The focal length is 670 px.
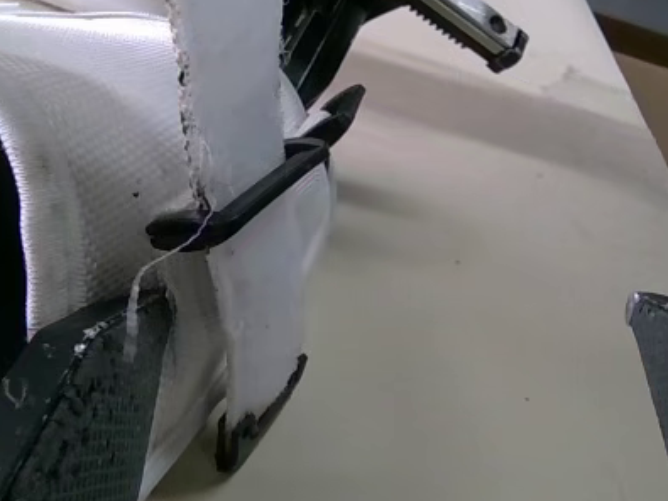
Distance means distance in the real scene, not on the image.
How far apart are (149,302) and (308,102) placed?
0.360 feet

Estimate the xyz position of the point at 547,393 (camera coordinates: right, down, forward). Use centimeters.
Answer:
(5.4, 3.6, 16.8)

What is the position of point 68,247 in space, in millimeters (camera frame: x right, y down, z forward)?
(-32, 0, 82)

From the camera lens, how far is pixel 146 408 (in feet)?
0.282

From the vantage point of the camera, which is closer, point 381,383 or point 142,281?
point 142,281

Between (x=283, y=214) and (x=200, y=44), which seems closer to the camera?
(x=200, y=44)

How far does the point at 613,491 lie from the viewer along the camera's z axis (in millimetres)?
149

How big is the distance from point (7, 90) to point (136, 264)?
26 mm

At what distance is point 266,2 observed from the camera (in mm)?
88

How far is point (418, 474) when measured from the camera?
139 mm

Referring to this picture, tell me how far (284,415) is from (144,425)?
2.33 inches

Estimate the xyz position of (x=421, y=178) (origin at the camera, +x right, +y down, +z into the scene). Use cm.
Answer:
(3.2, -2.6, 24.5)

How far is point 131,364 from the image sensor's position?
0.267ft

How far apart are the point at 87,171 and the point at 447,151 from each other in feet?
0.662

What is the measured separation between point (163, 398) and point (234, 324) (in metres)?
0.017

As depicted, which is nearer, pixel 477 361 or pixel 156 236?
pixel 156 236

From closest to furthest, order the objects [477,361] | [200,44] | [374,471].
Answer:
[200,44]
[374,471]
[477,361]

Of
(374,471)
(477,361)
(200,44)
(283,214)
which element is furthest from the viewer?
(477,361)

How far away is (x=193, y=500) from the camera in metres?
0.122

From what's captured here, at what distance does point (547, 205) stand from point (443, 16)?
0.090 meters

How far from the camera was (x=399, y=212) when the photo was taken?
0.728 ft

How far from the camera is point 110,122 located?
9.1 cm

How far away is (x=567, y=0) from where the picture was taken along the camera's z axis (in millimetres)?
523
